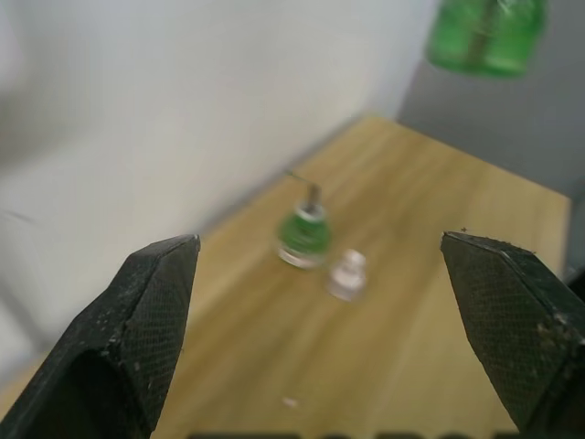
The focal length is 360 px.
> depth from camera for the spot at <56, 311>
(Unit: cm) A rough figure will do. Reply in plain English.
The spot at <56, 311> sits 22cm from the camera.
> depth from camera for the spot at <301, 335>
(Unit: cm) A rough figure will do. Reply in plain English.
The spot at <301, 335> sits 31cm from the camera.
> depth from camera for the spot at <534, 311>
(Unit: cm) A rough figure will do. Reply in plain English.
The spot at <534, 311> sits 7cm from the camera.
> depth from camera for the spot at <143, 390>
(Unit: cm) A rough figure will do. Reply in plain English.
The spot at <143, 390> sits 7cm from the camera.
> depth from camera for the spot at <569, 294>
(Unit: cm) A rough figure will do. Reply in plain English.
The spot at <569, 294> sits 7cm from the camera.
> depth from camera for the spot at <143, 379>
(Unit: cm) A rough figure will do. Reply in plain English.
The spot at <143, 379> sits 7cm from the camera.
